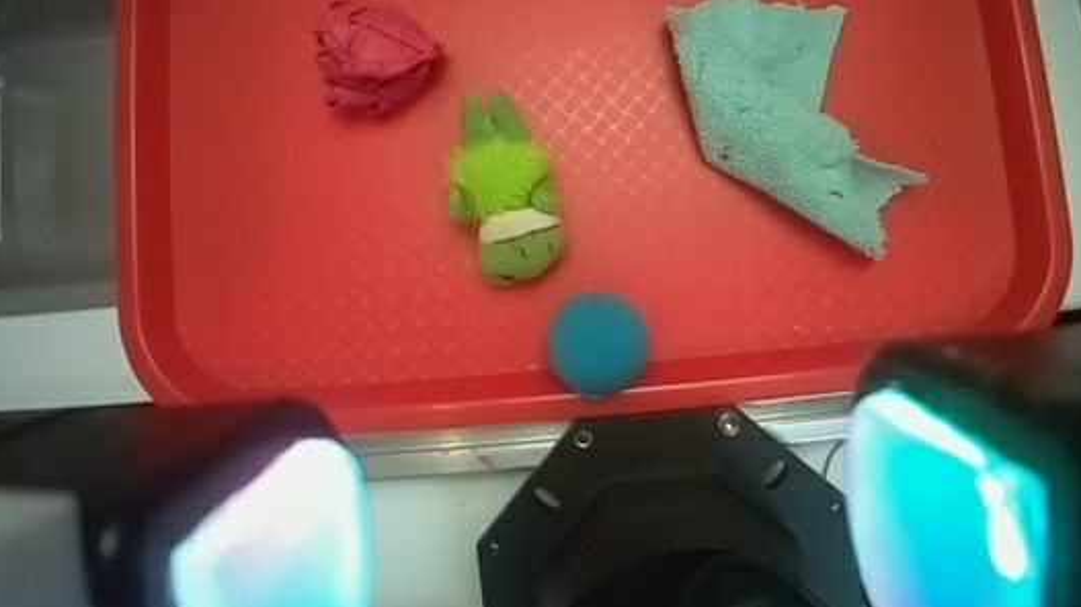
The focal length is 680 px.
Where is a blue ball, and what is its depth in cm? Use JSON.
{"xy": [599, 343], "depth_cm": 27.0}
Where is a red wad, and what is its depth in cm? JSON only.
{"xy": [376, 56], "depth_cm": 27.4}
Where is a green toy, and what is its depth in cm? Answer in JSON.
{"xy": [505, 195], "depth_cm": 27.3}
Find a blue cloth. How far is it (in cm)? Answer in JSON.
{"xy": [780, 113], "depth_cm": 28.7}
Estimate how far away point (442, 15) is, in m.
0.310
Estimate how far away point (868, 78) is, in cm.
30.6
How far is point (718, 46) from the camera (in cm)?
29.5
